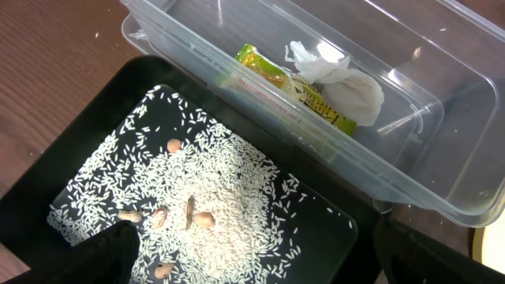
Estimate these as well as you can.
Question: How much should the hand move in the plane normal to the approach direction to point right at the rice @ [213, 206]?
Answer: left by 37mm and down by 83mm

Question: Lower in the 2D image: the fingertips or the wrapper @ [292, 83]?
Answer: the fingertips

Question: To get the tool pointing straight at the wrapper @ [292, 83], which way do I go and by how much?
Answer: right by 37mm and up by 16mm

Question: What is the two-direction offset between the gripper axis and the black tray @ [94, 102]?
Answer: left by 135mm and up by 8mm

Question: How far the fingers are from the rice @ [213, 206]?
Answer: 146mm

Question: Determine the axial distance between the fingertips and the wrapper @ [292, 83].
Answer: 175mm

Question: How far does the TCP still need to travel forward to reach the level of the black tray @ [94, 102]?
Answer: 138mm

